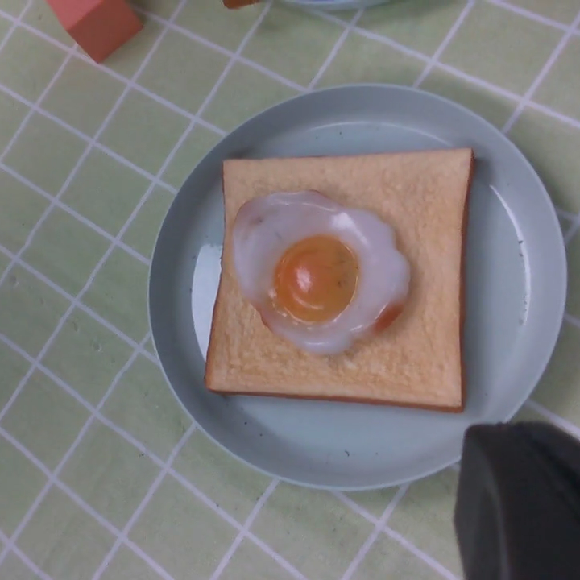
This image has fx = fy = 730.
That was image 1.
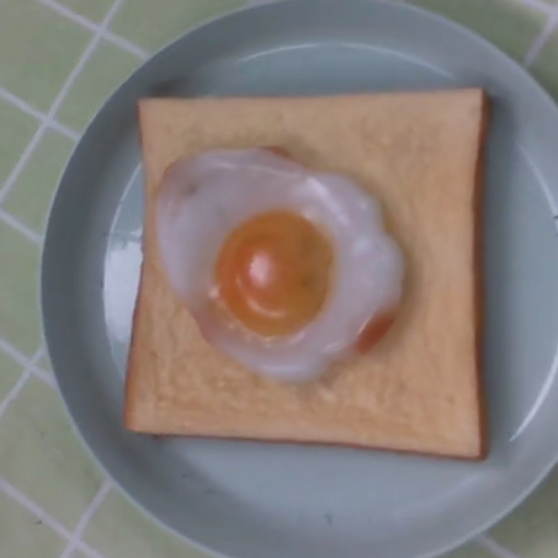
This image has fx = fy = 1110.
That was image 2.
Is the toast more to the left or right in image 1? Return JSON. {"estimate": "right"}
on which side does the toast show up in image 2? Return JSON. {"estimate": "right"}
